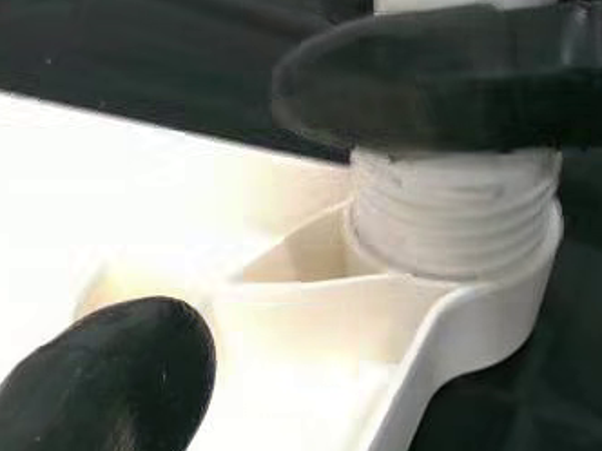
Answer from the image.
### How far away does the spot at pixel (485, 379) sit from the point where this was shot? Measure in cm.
Its depth is about 20.3 cm.

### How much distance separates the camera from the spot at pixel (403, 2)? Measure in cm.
15.4 cm from the camera.

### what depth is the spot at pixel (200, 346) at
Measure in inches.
I'd say 3.8 in.

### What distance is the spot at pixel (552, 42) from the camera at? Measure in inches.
Approximately 5.0 in.

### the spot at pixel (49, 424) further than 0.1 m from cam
no

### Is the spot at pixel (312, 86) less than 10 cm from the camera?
no

